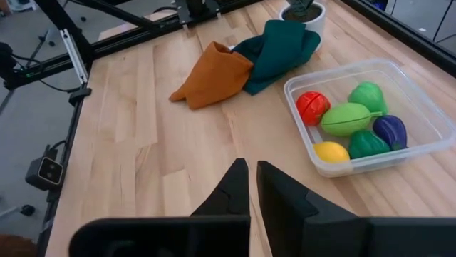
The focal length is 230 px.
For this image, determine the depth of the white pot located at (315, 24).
45.9 cm
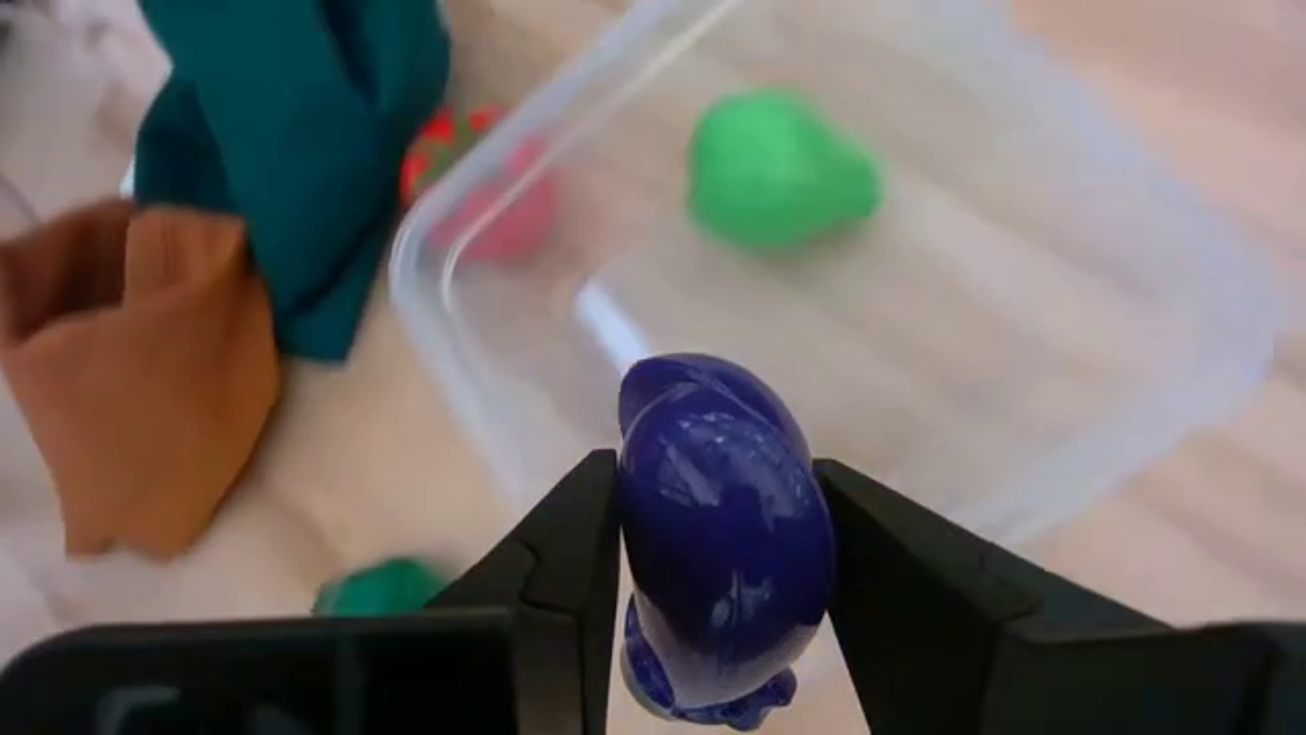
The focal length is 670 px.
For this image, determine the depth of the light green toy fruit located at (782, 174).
19.7 cm
